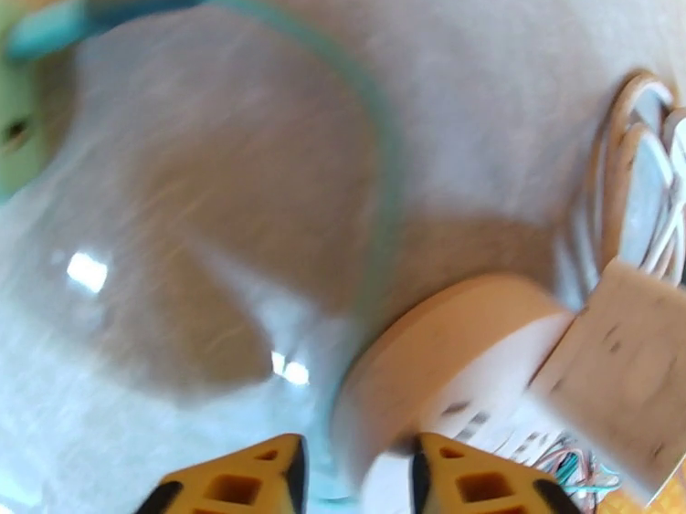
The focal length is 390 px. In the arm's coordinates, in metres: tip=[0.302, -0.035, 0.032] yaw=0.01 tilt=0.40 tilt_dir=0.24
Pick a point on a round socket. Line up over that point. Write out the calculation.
Round socket: at (439, 387)
Where the gripper would land: (360, 439)
Offset right in the picture ≈ 0.017 m
Offset up in the picture ≈ 0.018 m
Picture right, in the arm's axes = (cos(yaw), sin(yaw)) = (cos(0.01), sin(0.01)) = (1.000, 0.010)
Picture up, in the arm's axes = (-sin(yaw), cos(yaw)) = (-0.010, 1.000)
Move = offset right × picture right + offset up × picture up = 0.017 × (1.000, 0.010) + 0.018 × (-0.010, 1.000) = (0.017, 0.018) m
Goal = tip + move = (0.302, -0.035) + (0.017, 0.018) = (0.319, -0.017) m
Distance to move = √(0.017² + 0.018²) = 0.025 m
Lined up before the move (within 0.02 m)? 0.025 ≥ 0.02, so no
